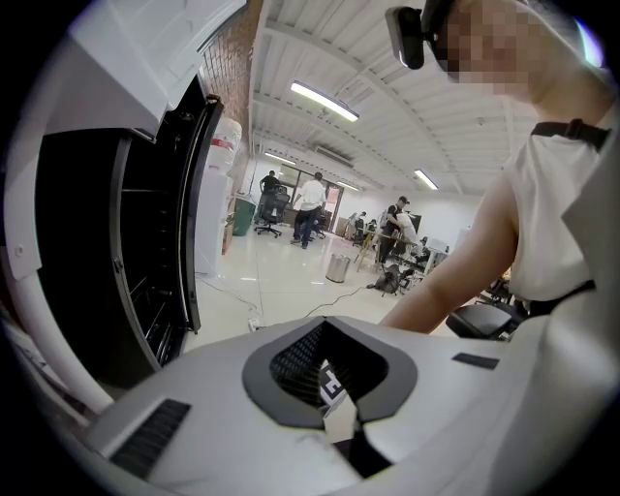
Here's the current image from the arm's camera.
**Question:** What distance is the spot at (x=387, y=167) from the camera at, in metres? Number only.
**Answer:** 3.69

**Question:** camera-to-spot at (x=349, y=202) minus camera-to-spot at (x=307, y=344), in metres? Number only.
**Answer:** 4.42

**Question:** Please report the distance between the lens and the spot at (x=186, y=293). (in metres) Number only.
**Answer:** 0.47

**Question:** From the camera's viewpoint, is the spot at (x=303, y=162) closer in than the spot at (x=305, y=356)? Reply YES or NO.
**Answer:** NO

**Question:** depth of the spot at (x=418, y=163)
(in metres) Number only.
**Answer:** 3.08

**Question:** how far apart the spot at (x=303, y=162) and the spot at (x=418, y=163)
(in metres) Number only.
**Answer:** 3.38

